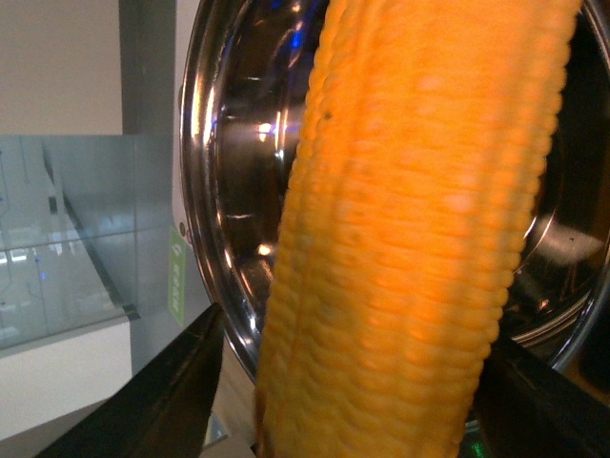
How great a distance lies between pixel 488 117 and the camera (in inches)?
2.54

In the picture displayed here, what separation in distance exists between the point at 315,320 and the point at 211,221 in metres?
0.178

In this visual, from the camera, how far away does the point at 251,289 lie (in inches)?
9.39

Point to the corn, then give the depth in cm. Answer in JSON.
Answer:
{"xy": [411, 229], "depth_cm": 6.7}

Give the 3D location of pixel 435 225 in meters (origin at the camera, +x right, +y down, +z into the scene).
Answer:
(0.023, -0.001, 0.067)

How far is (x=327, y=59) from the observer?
0.078m

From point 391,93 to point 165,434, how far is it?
0.073 metres

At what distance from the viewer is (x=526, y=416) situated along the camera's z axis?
70 millimetres

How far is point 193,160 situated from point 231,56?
6.4 centimetres

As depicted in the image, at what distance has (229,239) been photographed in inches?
9.61

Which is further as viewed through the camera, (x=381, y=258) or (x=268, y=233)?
(x=268, y=233)

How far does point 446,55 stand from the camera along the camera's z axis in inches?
2.52

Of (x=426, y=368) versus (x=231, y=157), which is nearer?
(x=426, y=368)

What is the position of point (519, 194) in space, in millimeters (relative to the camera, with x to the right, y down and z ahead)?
(39, -7, 68)

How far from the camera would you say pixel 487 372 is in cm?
7.9

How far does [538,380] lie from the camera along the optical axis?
71 millimetres

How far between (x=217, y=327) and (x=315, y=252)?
0.104ft
